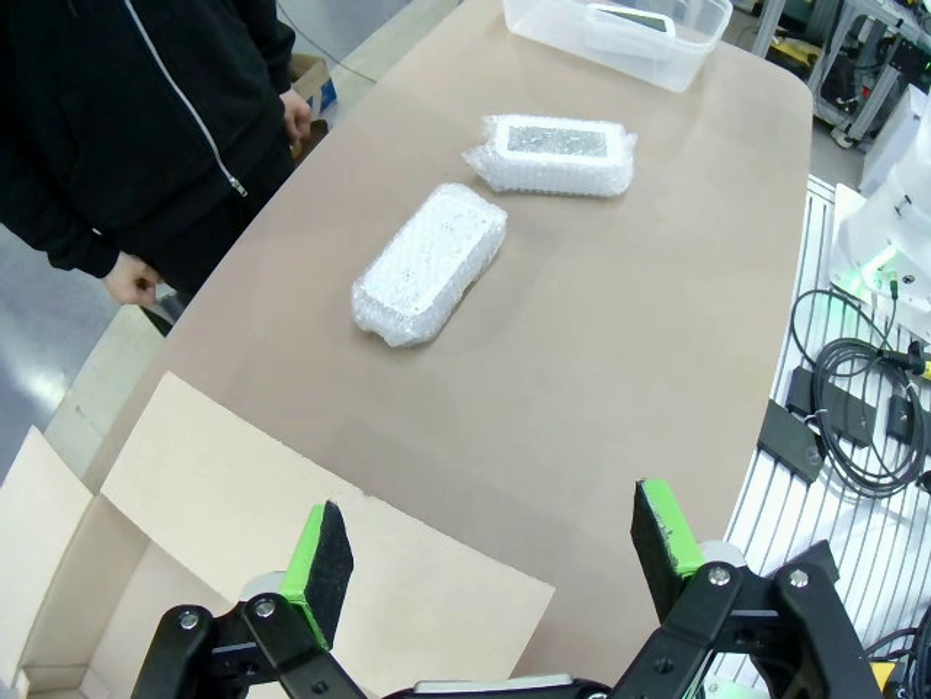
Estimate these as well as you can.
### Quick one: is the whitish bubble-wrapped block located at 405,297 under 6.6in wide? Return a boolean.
true

